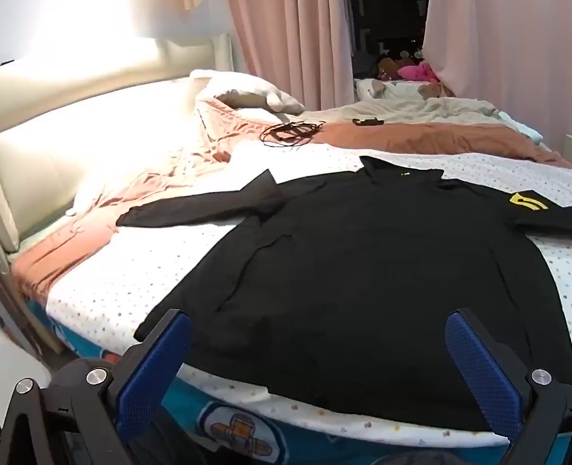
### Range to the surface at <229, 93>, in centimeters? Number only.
123.9

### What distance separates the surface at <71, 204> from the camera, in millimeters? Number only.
959

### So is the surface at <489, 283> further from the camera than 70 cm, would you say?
Nope

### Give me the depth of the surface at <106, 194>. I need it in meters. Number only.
0.933

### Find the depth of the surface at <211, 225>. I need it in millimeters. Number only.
663

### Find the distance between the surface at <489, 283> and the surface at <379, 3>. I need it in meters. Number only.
2.110

